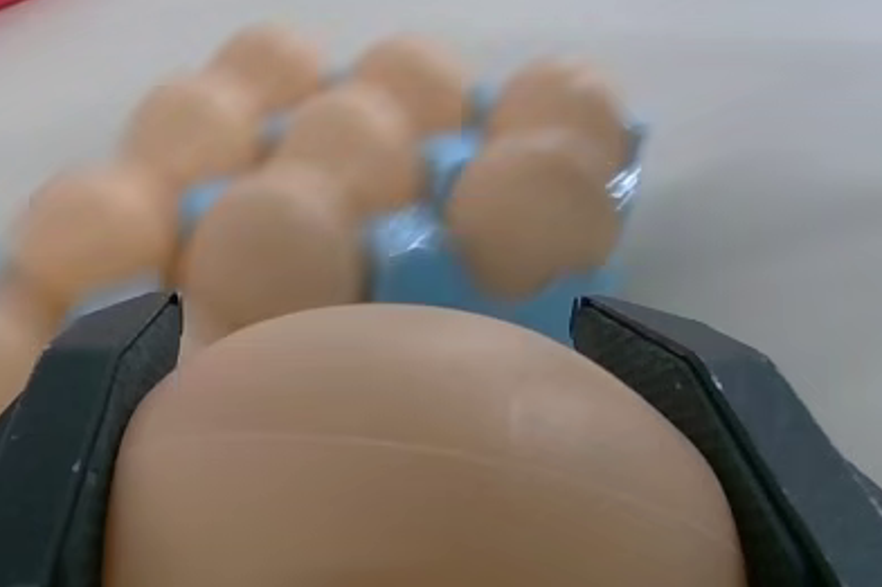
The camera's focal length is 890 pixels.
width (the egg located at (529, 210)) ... 1.4 inches
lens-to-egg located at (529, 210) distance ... 7.6 inches
